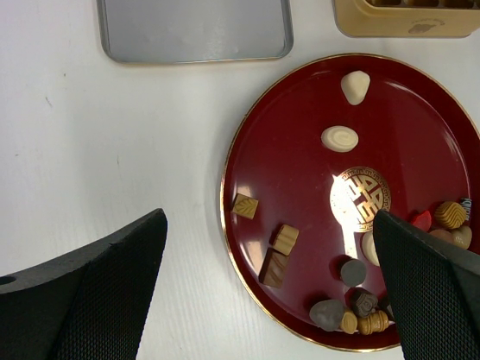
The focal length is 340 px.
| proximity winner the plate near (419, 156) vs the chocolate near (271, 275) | The chocolate. |
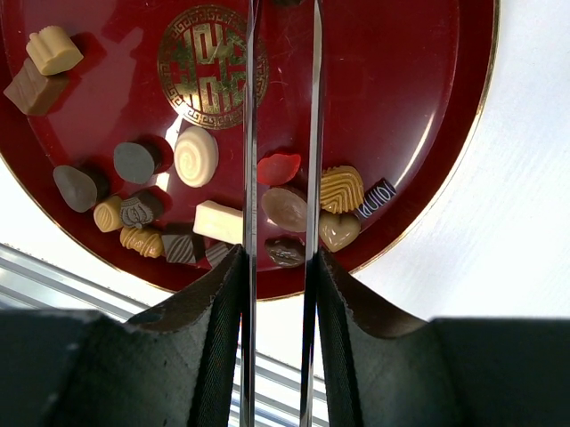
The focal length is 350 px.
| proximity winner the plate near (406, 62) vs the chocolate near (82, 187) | The plate. |
